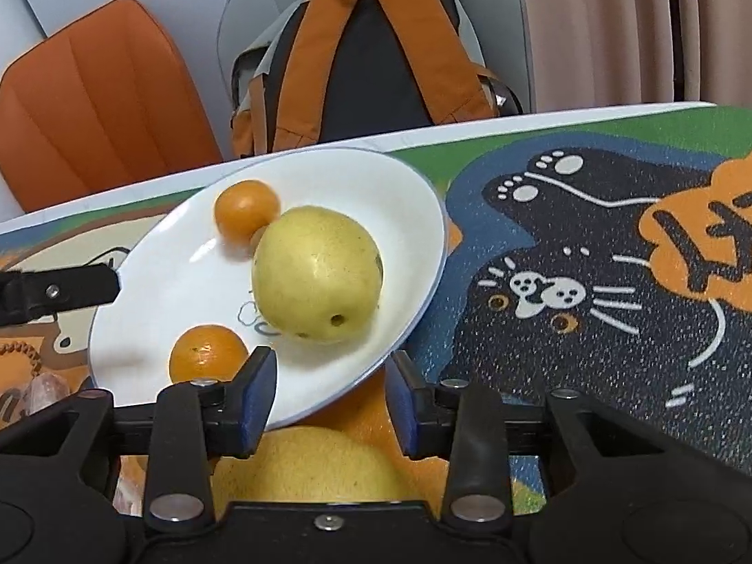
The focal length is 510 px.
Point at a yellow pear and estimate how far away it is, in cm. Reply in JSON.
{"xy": [318, 284], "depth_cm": 22.0}
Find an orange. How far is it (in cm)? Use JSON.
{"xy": [208, 353], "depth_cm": 22.3}
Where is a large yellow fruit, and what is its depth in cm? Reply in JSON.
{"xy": [314, 464], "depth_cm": 15.2}
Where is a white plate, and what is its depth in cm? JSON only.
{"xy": [404, 209], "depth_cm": 27.6}
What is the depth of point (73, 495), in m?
0.055
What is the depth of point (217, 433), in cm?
9.3
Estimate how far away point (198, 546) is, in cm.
5.0
